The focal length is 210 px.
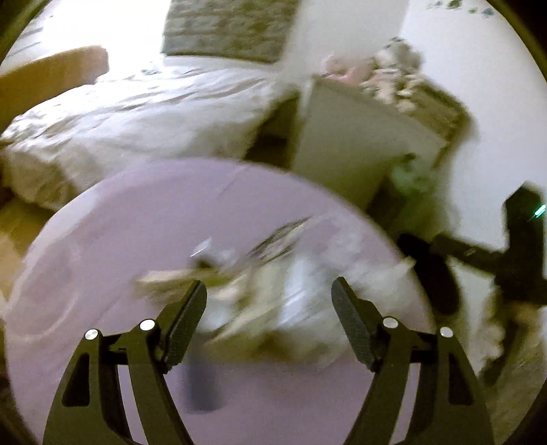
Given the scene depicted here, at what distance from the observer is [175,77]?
1.39m

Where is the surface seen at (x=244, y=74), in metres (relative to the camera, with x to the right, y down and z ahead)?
(-0.194, -1.188, 1.309)

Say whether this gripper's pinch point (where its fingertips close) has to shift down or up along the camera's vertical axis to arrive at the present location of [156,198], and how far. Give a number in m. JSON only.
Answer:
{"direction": "up", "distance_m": 0.078}

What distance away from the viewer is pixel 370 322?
7.6 centimetres

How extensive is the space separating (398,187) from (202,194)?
597 mm

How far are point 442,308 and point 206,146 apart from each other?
844 mm

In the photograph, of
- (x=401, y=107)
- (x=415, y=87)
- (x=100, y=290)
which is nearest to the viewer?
(x=100, y=290)

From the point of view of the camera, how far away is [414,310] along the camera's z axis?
0.22m

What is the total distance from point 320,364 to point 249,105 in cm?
121.4

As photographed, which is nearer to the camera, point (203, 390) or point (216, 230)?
point (203, 390)

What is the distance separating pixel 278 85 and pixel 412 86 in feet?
3.46

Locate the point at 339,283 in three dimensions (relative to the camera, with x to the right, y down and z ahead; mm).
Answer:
(38, 30, 107)

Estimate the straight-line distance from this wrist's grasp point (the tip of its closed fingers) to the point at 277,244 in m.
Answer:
0.13

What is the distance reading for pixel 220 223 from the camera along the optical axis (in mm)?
262

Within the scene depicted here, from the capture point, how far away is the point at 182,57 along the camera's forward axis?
4.574 ft

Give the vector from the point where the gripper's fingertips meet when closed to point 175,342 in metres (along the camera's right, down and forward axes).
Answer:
(-0.039, 0.012, -0.059)

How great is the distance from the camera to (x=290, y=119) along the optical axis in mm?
1639

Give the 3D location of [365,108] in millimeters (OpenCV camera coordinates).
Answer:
(323, -403, 573)

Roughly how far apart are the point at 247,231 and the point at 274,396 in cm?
19.0

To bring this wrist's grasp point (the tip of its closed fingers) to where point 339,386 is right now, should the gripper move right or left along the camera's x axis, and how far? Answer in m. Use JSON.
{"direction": "right", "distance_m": 0.066}

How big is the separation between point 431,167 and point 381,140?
0.27 meters

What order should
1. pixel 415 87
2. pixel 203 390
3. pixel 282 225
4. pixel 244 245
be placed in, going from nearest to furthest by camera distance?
pixel 203 390 → pixel 244 245 → pixel 282 225 → pixel 415 87

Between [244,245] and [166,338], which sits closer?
[166,338]

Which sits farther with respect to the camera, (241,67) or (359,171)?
(241,67)

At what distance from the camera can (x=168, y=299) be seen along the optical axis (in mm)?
175

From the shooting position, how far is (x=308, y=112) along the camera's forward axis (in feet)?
2.06

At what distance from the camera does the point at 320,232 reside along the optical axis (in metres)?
0.29
